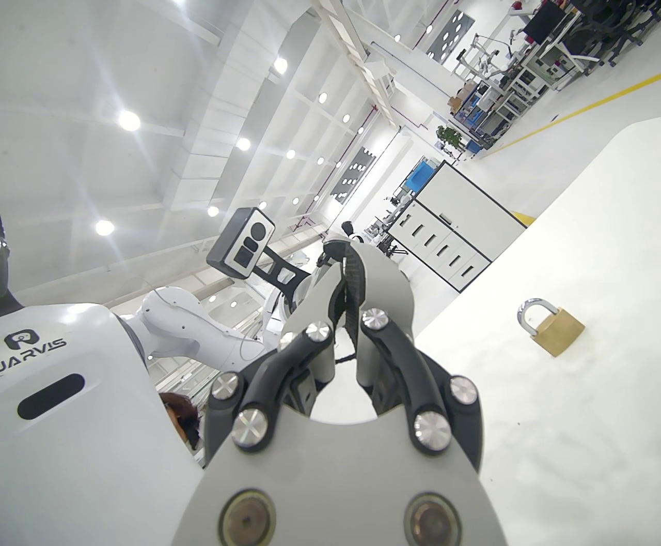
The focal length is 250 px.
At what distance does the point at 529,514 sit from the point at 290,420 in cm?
24.2

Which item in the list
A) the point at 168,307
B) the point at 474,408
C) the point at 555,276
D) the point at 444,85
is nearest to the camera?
the point at 474,408

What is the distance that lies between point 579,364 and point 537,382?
1.80 inches

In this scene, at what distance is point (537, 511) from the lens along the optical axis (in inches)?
6.51

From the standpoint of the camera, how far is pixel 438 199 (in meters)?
2.024

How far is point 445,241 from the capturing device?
6.861 feet

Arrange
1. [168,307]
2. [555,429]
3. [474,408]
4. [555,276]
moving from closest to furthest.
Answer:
1. [474,408]
2. [555,429]
3. [555,276]
4. [168,307]

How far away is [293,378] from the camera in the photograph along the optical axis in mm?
85

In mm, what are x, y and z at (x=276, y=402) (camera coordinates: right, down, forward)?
(-19, 45, 75)

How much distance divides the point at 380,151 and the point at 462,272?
19.153 feet

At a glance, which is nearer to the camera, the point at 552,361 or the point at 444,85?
the point at 552,361

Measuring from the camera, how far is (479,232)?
1.987 meters

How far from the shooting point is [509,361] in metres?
0.305

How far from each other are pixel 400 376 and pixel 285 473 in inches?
1.76

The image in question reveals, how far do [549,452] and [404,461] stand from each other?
0.237 metres

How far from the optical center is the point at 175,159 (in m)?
3.787

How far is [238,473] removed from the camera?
6.0 cm

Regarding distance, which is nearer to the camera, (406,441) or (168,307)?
(406,441)

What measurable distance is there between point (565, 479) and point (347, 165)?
7615 millimetres

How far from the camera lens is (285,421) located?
0.072m

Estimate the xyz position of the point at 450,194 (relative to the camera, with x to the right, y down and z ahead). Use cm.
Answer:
(92.6, -52.5, 199.3)

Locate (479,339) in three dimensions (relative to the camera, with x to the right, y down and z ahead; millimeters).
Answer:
(229, 129, 389)

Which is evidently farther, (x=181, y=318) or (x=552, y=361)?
(x=181, y=318)
